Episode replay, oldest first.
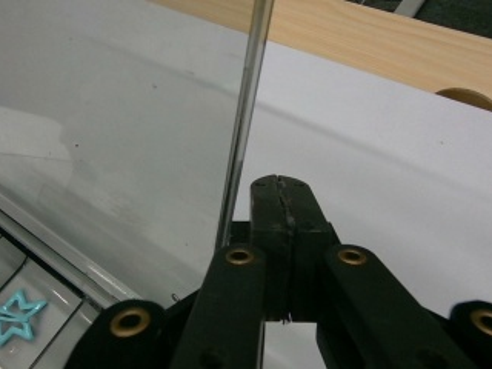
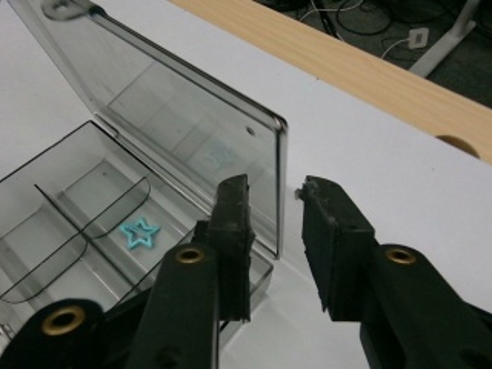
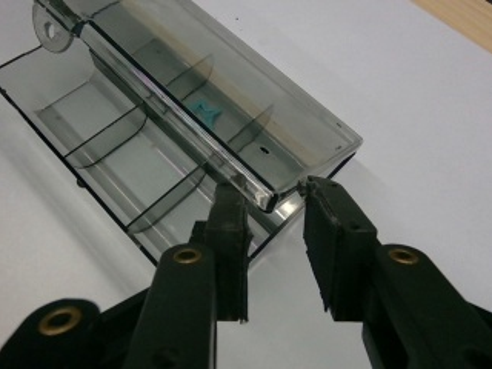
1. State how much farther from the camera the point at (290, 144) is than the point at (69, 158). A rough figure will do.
About 36 mm.
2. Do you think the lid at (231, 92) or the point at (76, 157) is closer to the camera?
The point at (76, 157).
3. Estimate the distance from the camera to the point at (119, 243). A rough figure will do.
About 205 mm.
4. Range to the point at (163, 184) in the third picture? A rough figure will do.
About 222 mm.
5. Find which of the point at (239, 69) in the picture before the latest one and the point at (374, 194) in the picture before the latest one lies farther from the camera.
The point at (239, 69) in the picture before the latest one.
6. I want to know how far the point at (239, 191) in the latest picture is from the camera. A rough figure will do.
About 100 mm.
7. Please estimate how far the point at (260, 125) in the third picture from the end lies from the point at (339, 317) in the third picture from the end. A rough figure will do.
About 159 mm.
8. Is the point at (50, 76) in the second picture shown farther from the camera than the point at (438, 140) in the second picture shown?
Yes.
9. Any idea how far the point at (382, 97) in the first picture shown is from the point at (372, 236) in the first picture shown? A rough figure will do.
About 95 mm.
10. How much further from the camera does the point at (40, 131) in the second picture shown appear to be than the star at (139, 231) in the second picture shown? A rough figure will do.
About 63 mm.
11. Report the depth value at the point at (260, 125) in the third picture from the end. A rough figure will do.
About 212 mm.
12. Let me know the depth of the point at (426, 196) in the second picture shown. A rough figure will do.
About 268 mm.
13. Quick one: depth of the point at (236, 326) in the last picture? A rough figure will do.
About 192 mm.
